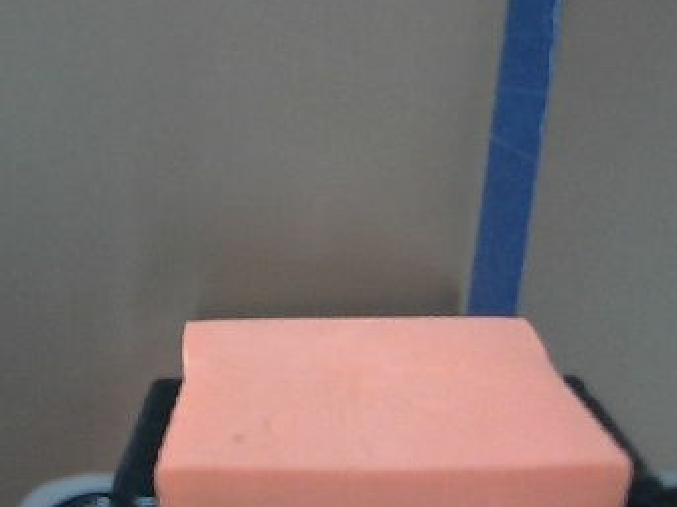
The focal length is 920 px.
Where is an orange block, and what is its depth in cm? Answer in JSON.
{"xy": [391, 496], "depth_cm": 12.0}
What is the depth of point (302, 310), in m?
0.176
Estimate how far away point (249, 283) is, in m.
0.173
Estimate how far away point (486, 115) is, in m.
0.172
